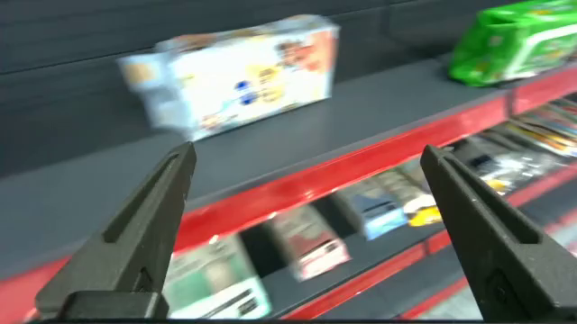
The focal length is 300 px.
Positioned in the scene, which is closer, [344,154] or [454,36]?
[344,154]

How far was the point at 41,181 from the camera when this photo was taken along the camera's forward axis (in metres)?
0.34

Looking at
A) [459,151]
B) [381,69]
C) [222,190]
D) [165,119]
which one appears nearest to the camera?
[222,190]

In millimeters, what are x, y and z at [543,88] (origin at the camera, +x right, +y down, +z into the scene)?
(417, -128, 480)

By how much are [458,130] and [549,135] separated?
0.85 meters

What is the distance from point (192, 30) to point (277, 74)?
0.22 m

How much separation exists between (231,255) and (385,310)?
2.180ft

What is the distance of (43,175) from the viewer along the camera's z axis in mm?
343

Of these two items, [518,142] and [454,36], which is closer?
[454,36]

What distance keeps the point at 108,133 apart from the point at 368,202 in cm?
61.0

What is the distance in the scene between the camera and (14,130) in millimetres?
413

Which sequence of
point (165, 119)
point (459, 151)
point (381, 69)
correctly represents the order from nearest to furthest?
point (165, 119)
point (381, 69)
point (459, 151)

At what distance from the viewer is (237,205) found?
31.8cm

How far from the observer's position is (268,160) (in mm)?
347

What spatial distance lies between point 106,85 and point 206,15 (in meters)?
0.20

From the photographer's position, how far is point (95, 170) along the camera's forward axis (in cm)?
34.7

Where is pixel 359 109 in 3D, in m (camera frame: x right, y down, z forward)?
(0.102, -0.082, 0.420)

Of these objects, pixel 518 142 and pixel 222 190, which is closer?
pixel 222 190

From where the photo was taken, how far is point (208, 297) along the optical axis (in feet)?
1.92

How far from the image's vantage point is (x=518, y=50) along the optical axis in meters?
0.41

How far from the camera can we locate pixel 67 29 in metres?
0.42

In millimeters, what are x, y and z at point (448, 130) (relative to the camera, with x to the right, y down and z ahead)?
(228, -51, 416)

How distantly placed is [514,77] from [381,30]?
301 millimetres
